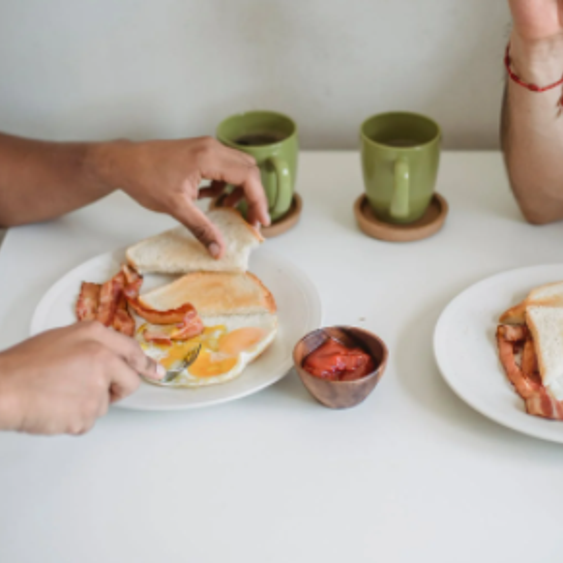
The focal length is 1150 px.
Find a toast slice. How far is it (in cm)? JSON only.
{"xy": [213, 295], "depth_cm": 107.3}
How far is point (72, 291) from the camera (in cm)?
109.6
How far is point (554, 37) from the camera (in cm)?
107.4
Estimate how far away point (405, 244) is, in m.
1.18
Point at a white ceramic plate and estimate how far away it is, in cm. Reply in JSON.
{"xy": [511, 289], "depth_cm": 107.4}
